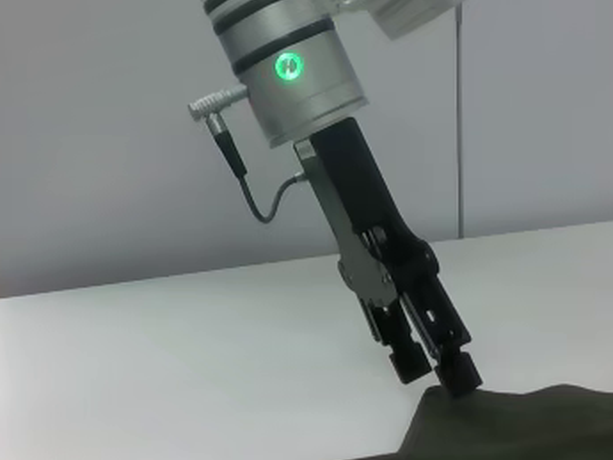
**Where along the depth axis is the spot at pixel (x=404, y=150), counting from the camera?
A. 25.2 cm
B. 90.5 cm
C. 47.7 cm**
B

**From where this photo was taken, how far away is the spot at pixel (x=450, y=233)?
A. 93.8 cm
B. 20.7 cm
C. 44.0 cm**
A

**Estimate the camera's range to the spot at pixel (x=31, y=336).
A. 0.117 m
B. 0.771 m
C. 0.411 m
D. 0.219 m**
B

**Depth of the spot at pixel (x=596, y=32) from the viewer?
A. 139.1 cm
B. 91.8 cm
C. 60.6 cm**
B

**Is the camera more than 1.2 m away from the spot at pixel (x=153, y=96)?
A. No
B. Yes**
A

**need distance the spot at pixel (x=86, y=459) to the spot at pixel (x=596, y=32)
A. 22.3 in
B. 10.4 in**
A

